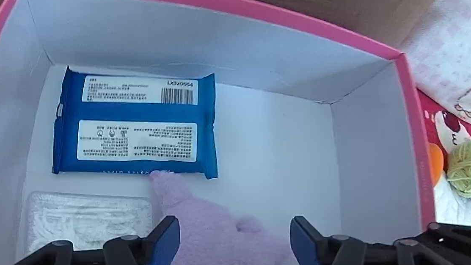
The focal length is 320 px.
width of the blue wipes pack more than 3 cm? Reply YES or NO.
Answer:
YES
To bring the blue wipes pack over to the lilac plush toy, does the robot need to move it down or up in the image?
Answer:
down
